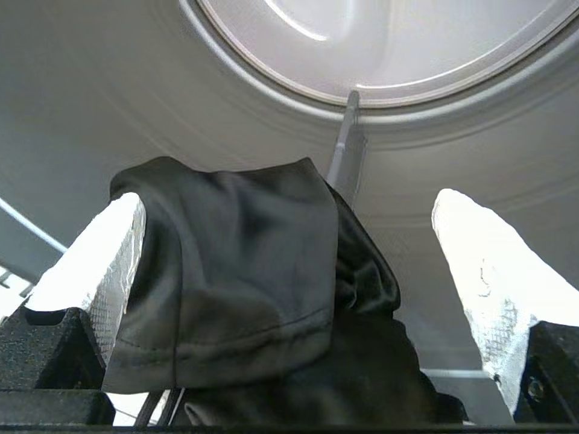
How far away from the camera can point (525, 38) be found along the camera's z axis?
0.555 meters

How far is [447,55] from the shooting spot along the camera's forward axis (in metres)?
0.594

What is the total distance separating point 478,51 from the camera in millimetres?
582

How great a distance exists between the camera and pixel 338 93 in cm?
65.1

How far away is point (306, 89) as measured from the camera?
2.152 ft

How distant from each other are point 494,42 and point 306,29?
27.0 cm

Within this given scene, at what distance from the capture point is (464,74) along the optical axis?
60.2 cm

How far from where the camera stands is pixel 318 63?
64.4 centimetres

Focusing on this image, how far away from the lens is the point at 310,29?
62.3 centimetres

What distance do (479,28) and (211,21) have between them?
15.38 inches

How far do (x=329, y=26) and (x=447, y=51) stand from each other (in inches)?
7.02

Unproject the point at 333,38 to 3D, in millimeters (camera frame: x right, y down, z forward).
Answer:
(67, -279, 623)

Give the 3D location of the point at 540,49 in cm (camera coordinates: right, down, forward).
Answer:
(33.3, -22.4, 55.0)
